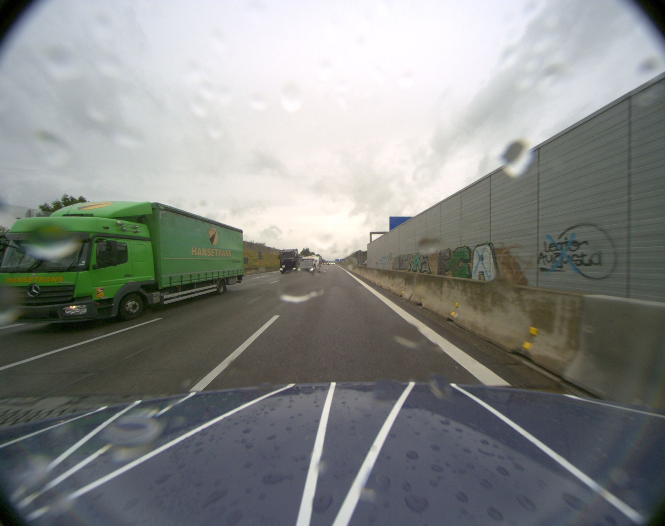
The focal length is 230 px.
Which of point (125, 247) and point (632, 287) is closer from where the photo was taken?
point (632, 287)

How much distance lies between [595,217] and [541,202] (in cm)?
149

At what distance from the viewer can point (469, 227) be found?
390 inches

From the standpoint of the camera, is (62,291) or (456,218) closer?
(62,291)

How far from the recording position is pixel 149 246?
25.1ft

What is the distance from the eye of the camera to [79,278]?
572 centimetres

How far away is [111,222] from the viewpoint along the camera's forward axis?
666 centimetres

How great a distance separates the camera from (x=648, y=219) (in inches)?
165

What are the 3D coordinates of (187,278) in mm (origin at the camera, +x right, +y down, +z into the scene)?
(-5791, 524, 9237)

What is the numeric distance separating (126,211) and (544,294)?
40.9 ft

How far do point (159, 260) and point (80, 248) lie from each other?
6.48 feet

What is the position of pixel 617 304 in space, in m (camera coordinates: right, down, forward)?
(5.68, 0.77, 4.68)

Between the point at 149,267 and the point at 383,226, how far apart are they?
4183cm

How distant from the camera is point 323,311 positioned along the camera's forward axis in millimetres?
8107

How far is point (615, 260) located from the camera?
4711mm

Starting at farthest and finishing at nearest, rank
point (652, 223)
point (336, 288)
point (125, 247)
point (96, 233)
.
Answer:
point (336, 288), point (125, 247), point (96, 233), point (652, 223)

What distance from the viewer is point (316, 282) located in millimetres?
18729

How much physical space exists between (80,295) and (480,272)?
1245cm

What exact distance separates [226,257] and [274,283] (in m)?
7.41

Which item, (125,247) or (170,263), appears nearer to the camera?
(125,247)

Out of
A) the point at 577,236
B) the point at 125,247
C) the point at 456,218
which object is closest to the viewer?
the point at 577,236

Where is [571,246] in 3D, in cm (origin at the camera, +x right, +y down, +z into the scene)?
(571, -46, 562)

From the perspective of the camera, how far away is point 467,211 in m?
9.97
